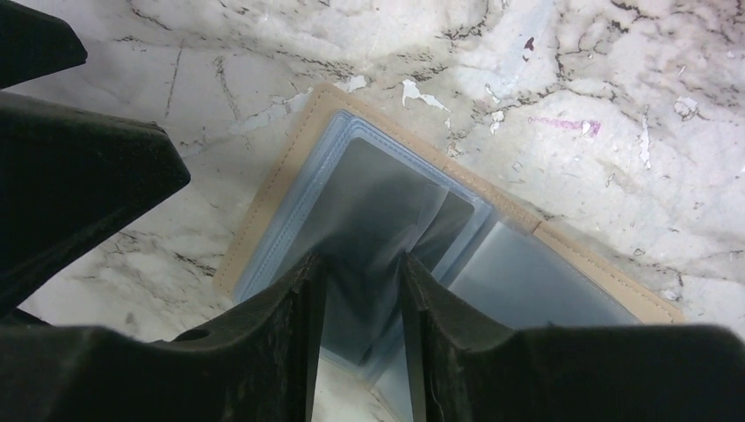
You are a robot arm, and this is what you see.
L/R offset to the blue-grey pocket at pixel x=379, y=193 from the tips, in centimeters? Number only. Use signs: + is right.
0.7
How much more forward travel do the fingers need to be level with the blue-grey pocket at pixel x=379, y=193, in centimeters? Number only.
2.5
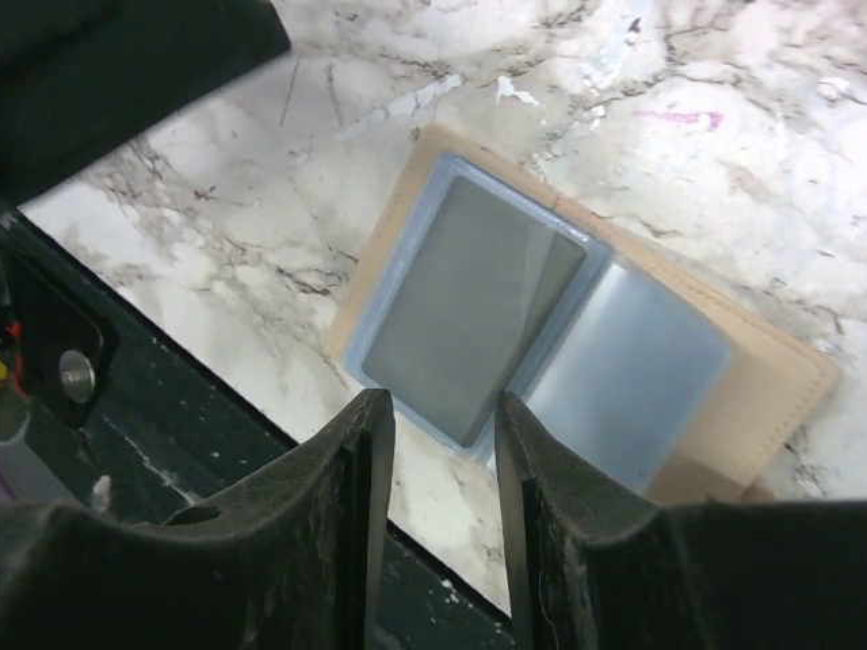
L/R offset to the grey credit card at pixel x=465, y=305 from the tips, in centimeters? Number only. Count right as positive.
0.6
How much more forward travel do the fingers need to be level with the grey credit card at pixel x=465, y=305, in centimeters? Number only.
5.9
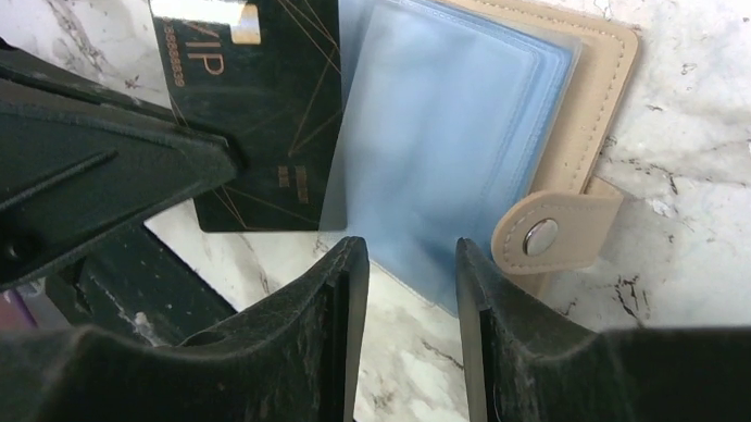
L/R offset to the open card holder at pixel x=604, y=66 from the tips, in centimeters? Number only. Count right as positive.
5.5
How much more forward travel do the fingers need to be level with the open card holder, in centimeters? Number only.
2.9
